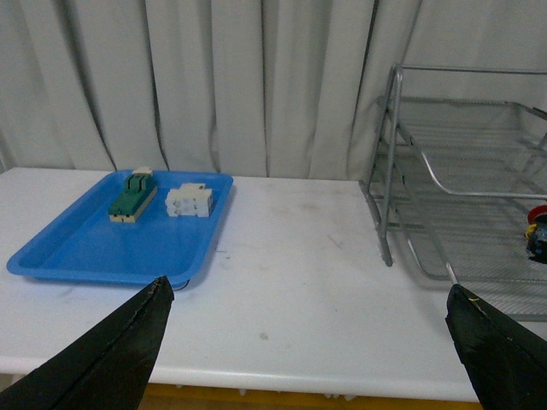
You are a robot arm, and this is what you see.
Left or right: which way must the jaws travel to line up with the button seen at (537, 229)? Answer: right
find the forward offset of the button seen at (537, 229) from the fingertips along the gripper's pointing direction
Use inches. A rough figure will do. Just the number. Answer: 9
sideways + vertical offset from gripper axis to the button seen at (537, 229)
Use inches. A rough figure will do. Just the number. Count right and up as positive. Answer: 11, -5
